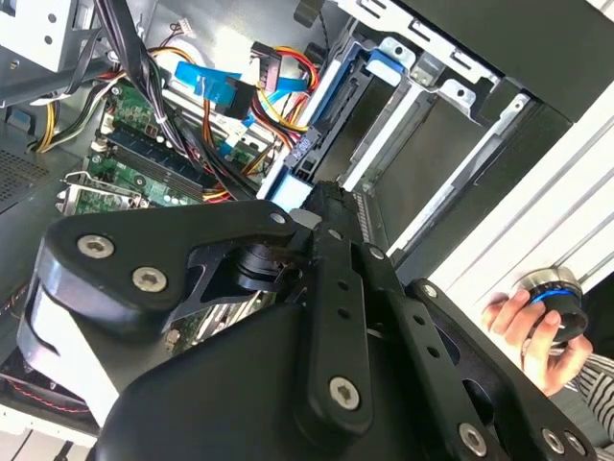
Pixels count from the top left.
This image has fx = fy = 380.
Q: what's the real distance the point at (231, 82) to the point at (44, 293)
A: Just about 98 mm.
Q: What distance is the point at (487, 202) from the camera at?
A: 188 mm or so.
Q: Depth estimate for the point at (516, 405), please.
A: About 84 mm from the camera.
